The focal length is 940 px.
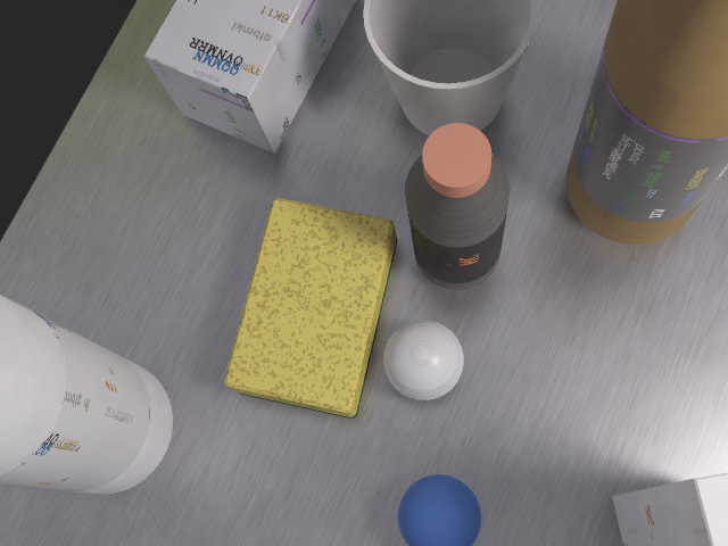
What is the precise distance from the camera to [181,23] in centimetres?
51.0

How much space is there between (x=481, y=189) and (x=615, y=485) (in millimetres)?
188

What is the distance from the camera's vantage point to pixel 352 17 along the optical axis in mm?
586

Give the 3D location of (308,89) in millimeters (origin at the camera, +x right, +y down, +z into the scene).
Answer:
(-34, -113, 575)

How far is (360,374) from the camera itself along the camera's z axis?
0.497 metres

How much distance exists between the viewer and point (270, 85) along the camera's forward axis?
515mm

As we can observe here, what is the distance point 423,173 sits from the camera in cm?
42.6

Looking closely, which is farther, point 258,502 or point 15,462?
point 258,502

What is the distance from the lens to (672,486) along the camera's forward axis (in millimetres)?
355

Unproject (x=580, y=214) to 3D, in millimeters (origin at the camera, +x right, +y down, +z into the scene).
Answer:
(123, -33, 531)

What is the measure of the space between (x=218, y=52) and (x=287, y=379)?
0.586 ft

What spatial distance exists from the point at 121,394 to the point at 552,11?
1.122 feet

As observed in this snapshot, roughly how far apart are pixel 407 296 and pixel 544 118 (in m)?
0.135

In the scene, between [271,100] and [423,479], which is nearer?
[423,479]

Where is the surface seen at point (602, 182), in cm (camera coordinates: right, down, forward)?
(12.0, -4.6, 47.1)

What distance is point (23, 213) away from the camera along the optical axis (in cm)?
57.3

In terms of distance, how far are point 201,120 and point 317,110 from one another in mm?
71

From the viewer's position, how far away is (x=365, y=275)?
507mm

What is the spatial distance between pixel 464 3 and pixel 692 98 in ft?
0.678

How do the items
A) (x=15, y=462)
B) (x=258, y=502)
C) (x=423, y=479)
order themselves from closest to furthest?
1. (x=15, y=462)
2. (x=423, y=479)
3. (x=258, y=502)

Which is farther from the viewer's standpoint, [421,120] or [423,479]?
[421,120]

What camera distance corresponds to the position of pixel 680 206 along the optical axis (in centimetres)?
47.2

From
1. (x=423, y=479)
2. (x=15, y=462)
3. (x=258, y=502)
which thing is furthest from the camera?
(x=258, y=502)
